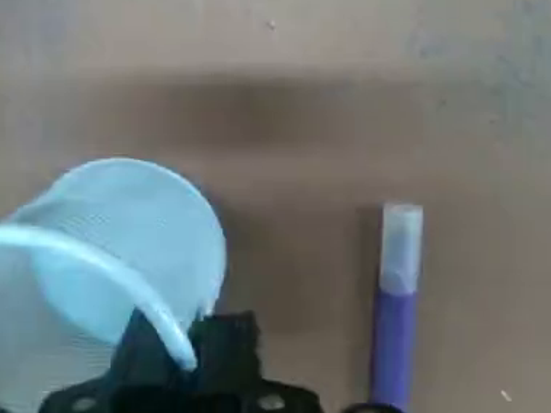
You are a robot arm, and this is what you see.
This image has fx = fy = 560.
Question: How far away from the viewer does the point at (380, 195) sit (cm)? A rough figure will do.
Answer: 23 centimetres

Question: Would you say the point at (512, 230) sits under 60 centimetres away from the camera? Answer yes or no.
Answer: yes

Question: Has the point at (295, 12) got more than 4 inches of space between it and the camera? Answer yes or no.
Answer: yes

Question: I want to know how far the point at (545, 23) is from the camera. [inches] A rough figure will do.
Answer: 9 inches

